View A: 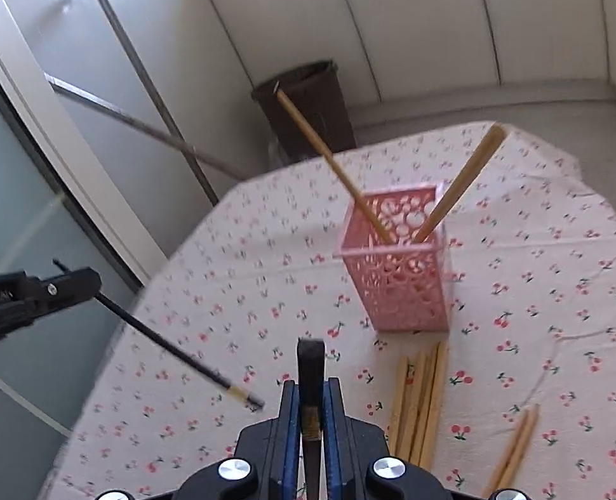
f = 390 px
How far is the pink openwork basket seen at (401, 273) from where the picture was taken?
27.6 cm.
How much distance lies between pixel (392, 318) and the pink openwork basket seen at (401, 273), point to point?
5.7 cm.
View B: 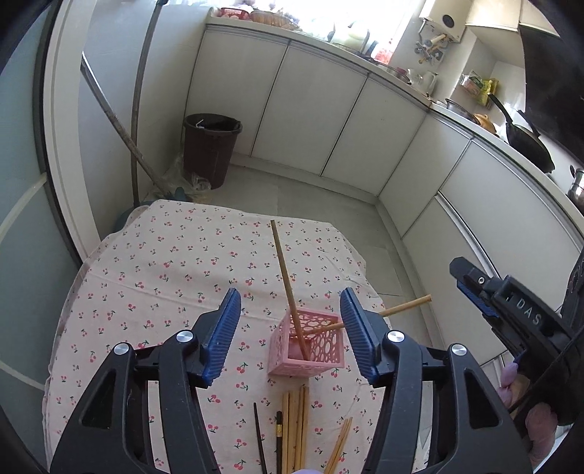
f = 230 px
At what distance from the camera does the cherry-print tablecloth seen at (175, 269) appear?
35.3 cm.
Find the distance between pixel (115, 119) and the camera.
30.5 cm.
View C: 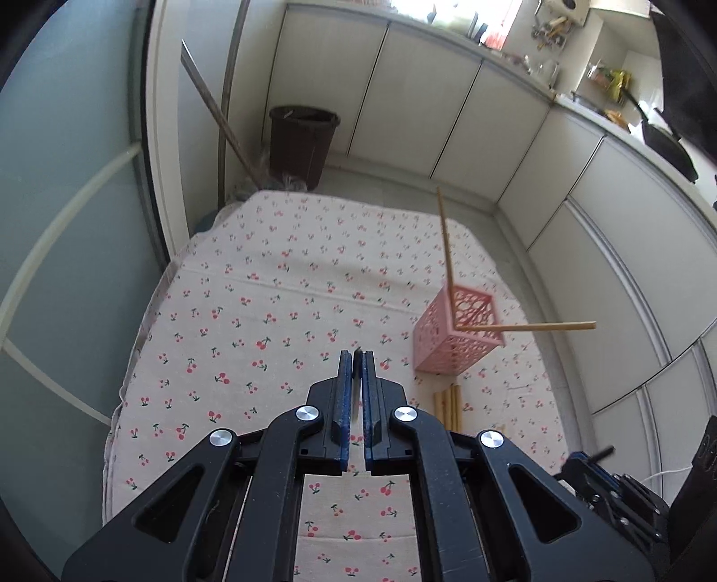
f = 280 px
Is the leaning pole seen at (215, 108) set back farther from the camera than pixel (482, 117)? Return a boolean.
False
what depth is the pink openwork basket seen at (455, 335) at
26.6 cm.
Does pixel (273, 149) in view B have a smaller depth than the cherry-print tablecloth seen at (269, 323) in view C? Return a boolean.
False
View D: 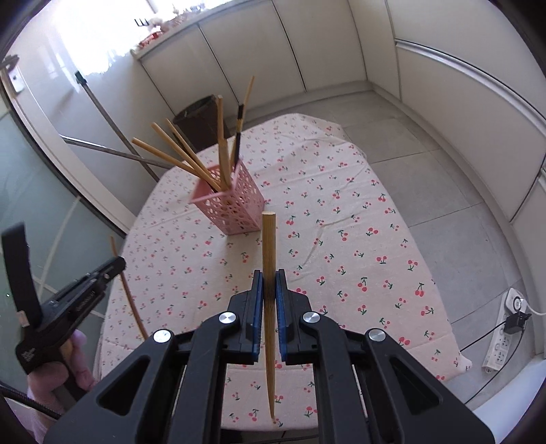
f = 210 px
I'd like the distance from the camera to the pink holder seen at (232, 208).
29.5 cm.
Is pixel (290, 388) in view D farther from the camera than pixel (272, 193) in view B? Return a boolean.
False
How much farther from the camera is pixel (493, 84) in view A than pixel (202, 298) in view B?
73.9 cm.
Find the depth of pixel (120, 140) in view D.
66.2 cm.
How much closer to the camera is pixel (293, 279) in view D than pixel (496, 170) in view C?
85.5 cm.
